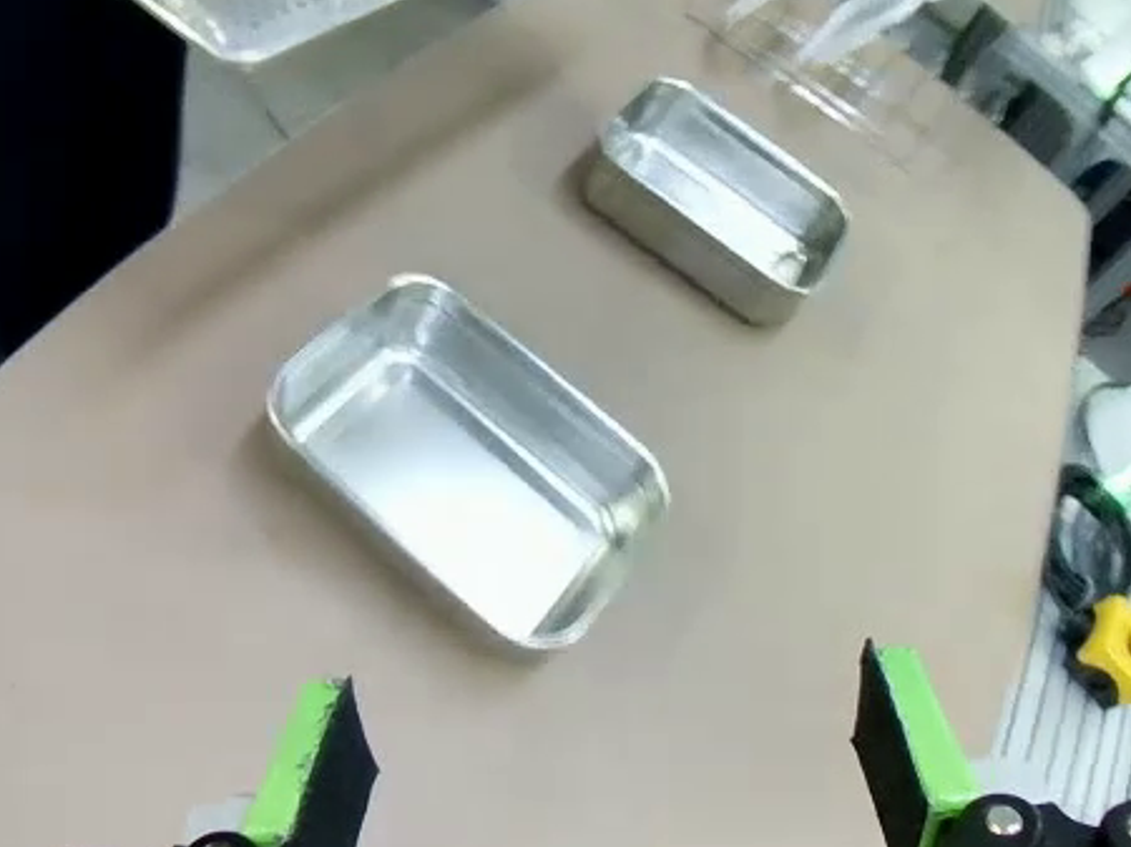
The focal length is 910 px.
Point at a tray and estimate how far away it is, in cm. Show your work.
Location: (468, 453)
Endpoints: (317, 337), (620, 582)
Size in the image = sqrt((620 - 317)^2 + (582 - 337)^2) = 390 px
Real size ≈ 19.8 cm
Distance = focal length * real size / size in the image = 910 * 19.8 / 390 = 46.2 cm
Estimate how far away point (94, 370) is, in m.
0.428
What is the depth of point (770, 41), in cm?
85.1
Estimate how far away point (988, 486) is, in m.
0.647
